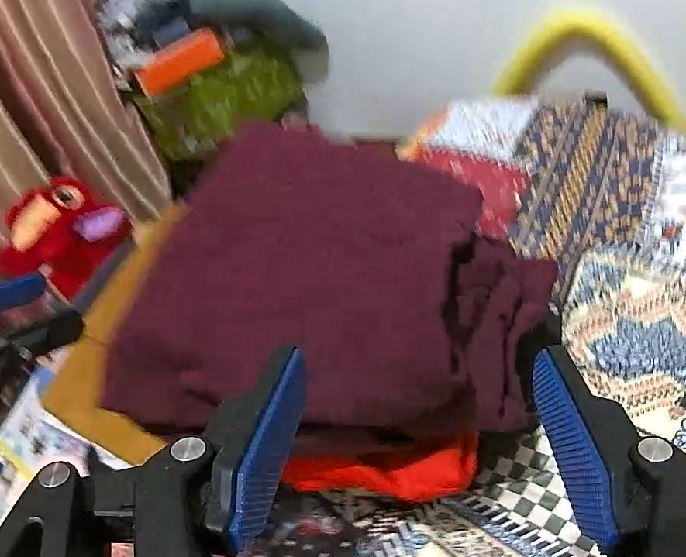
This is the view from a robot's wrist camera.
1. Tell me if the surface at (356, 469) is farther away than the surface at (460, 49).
Nope.
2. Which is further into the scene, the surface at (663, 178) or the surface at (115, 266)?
The surface at (115, 266).
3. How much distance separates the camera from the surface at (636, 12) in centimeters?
88.1 centimeters.
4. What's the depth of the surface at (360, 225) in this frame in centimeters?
32.2 centimeters.
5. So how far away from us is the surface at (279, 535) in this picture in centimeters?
38.6 centimeters.
